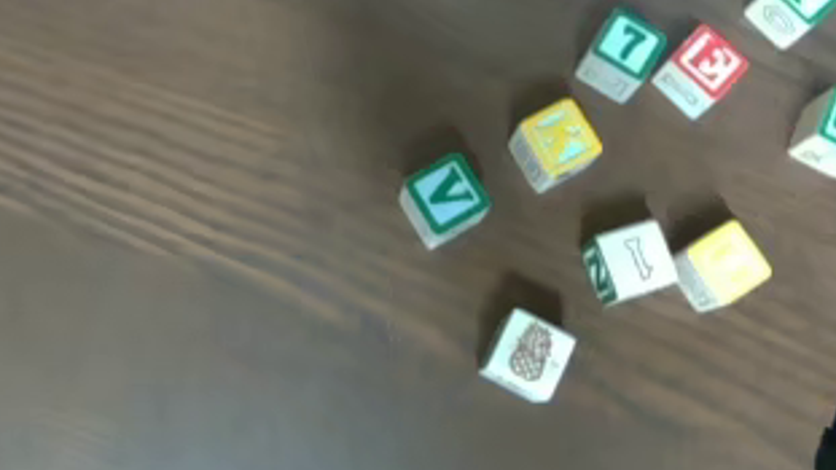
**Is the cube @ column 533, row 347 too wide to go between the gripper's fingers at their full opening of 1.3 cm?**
Yes.

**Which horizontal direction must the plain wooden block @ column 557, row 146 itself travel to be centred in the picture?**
Left.

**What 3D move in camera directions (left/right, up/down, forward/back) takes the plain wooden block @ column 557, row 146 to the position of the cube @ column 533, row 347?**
1.6 cm left, 8.7 cm down and 3.0 cm back.

